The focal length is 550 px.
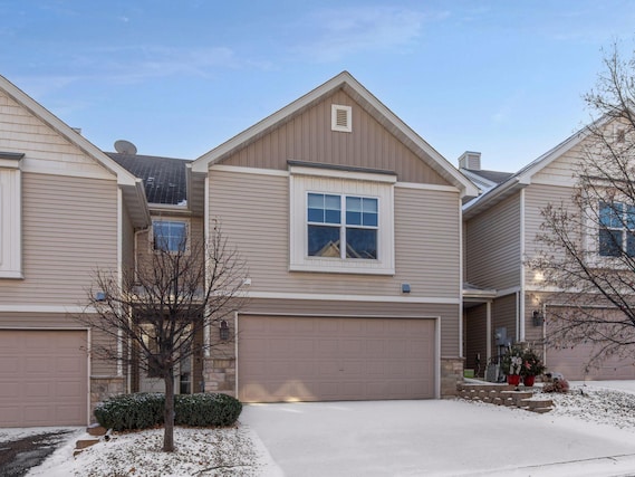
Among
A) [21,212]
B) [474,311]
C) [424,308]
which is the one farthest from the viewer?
[474,311]

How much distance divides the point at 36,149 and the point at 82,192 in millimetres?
1258

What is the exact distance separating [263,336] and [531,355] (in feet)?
20.5

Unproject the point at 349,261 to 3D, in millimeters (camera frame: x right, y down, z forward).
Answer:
(759, 550, 13003)

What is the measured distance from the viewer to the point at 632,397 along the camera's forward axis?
12.8 metres

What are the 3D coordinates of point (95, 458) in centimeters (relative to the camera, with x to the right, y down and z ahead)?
(-317, 314, 794)

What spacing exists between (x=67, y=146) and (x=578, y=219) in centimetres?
1270

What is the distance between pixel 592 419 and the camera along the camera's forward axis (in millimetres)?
10659

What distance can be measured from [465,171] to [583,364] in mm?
8532

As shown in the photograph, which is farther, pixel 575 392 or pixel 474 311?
pixel 474 311

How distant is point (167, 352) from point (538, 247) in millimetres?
10323

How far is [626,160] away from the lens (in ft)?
42.2

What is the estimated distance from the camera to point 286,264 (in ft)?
41.7

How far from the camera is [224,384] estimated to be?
1201 centimetres

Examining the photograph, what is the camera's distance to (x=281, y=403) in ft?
40.7

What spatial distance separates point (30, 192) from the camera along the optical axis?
37.8 feet

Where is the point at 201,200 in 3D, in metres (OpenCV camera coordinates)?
(-2.94, -0.96, 14.06)

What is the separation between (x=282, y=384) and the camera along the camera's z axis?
41.3ft

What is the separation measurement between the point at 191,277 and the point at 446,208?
25.3 ft

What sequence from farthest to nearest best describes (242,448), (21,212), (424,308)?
(424,308), (21,212), (242,448)

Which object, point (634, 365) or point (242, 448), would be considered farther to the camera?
point (634, 365)

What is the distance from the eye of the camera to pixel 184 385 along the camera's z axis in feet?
48.2

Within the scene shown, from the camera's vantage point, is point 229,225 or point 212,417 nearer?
point 212,417
